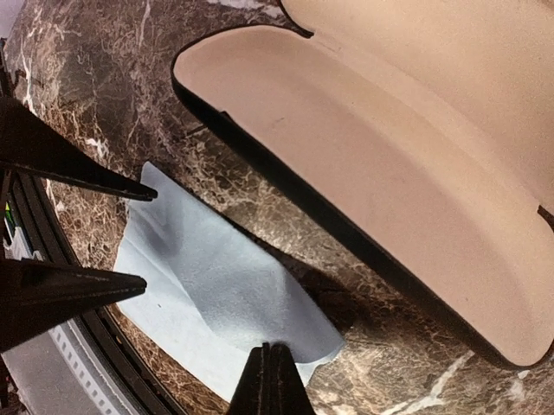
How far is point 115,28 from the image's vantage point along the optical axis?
0.166 m

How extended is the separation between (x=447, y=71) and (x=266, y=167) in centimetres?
7.1

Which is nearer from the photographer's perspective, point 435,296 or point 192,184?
point 435,296

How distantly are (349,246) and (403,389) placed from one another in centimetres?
9.1

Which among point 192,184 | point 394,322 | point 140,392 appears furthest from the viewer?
point 140,392

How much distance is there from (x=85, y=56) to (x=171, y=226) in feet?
0.533

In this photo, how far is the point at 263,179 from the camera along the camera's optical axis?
0.128m

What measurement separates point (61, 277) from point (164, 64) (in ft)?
0.402

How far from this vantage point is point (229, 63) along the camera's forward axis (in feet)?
0.326

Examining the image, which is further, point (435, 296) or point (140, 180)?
point (140, 180)

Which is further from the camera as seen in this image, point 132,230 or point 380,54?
point 132,230

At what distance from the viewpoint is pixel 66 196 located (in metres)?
0.196

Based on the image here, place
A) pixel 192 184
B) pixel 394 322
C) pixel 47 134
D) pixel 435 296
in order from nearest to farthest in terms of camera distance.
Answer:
pixel 435 296
pixel 47 134
pixel 394 322
pixel 192 184

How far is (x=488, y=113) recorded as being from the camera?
77 millimetres

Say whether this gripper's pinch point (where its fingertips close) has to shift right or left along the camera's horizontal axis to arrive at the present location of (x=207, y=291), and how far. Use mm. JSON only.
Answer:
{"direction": "left", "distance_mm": 27}

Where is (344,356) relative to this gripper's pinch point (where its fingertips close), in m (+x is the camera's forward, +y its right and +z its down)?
(0.024, 0.033, 0.014)

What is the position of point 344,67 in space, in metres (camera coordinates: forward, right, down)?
(0.101, 0.028, -0.053)

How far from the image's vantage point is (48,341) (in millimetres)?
237

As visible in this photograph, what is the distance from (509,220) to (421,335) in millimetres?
58

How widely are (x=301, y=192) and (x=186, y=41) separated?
0.404 ft

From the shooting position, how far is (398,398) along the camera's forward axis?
10.8 centimetres

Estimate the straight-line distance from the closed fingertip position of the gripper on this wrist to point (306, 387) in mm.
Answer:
52

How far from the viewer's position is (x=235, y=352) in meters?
0.140

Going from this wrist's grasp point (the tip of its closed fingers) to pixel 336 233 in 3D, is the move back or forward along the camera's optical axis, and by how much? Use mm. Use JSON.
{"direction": "back", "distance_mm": 22}

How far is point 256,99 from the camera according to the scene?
95 mm

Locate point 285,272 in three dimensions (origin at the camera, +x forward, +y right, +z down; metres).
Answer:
(0.119, 0.007, 0.026)

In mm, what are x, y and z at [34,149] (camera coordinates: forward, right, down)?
(76, -78, -20)
